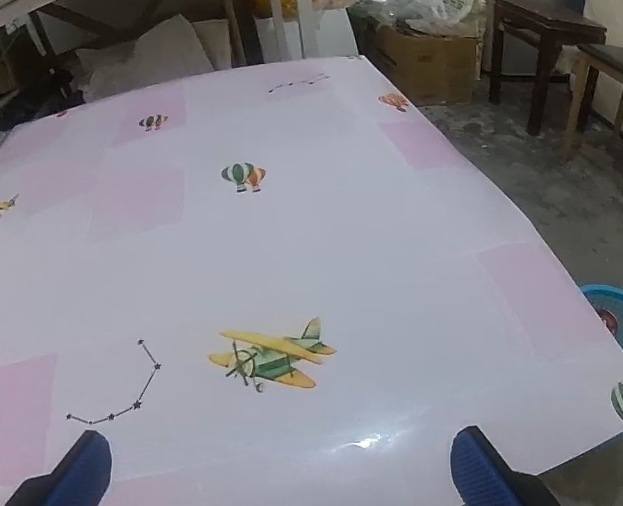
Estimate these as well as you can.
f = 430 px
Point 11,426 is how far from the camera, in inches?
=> 8.3 inches.
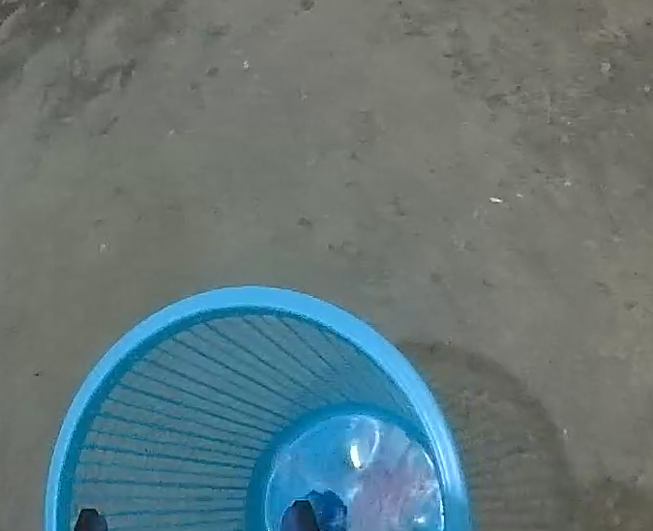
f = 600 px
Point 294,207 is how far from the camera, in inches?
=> 22.1 inches.
